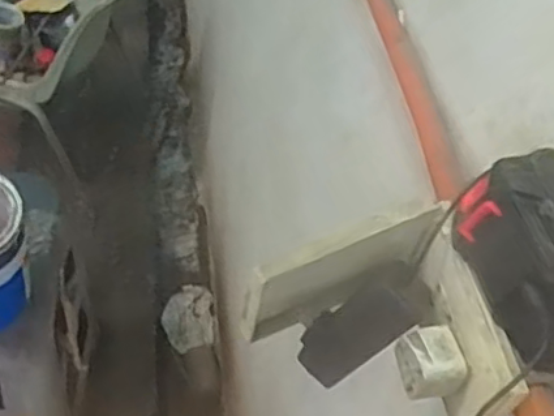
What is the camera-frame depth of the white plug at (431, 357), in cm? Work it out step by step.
Edge pixels: (431, 326), (431, 398)
Physical span parallel to the image plane ≈ 4.4 cm
Span in the image = 398 − 326 = 72 px
Focal length ≈ 740 px
Distance = focal length × physical span / span in the image = 740 × 4.4 / 72 = 45.2 cm
